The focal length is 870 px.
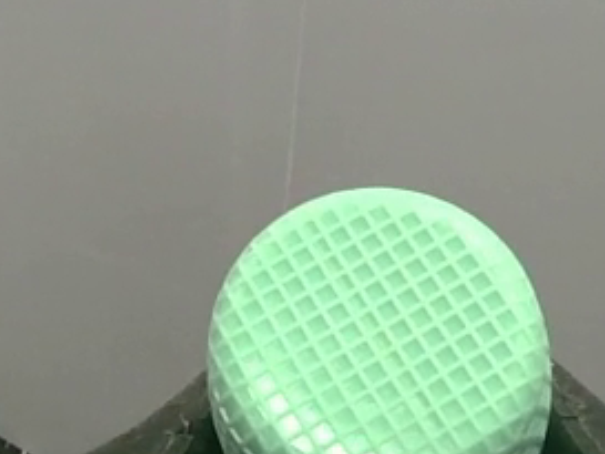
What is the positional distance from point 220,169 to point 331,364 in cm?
41.0

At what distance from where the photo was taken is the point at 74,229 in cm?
61.1

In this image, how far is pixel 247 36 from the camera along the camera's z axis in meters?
0.47

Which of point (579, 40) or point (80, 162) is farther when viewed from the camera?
point (80, 162)

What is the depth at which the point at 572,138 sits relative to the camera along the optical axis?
0.38 meters

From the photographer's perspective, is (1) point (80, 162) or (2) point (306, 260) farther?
(1) point (80, 162)

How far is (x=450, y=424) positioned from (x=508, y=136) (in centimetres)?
31.4

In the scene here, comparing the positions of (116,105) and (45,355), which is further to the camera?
(45,355)

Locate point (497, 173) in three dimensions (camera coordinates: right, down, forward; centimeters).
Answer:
(9.4, -2.5, 41.1)

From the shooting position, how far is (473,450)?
0.10 metres

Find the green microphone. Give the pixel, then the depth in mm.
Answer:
(380, 357), 110 mm

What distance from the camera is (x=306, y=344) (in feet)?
0.37

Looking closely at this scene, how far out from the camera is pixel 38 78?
0.57m

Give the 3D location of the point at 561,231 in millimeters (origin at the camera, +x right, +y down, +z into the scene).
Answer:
(123, 2, 402)

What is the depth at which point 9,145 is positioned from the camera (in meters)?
0.61

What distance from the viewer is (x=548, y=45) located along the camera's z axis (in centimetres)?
37.4

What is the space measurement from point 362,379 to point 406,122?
1.088ft
